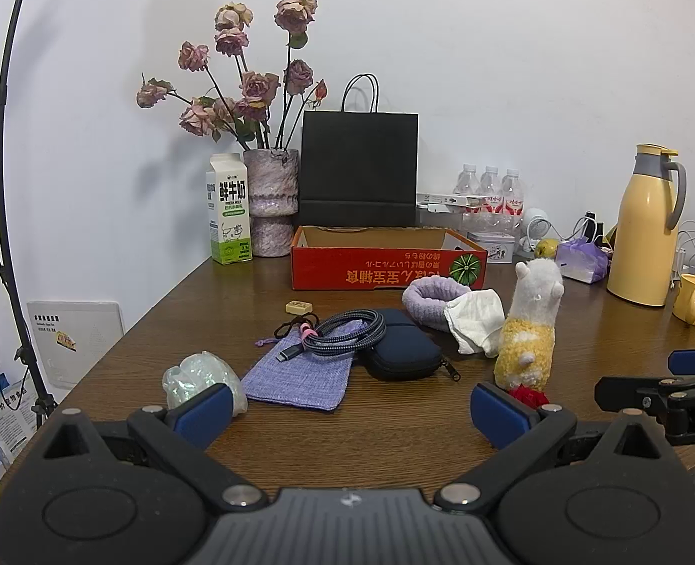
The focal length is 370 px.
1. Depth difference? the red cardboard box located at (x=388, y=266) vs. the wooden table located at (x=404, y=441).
approx. 32.8 centimeters
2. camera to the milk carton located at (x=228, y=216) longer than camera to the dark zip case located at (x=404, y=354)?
yes
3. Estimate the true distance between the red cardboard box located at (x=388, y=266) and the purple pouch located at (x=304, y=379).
approx. 29.3 centimeters
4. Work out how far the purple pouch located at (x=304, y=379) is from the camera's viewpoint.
approx. 34.4 centimeters
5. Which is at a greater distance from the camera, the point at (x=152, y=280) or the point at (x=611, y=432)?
the point at (x=152, y=280)
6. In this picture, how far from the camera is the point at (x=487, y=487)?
approx. 6.0 centimeters
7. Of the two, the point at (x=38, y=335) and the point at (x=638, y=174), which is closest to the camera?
the point at (x=638, y=174)
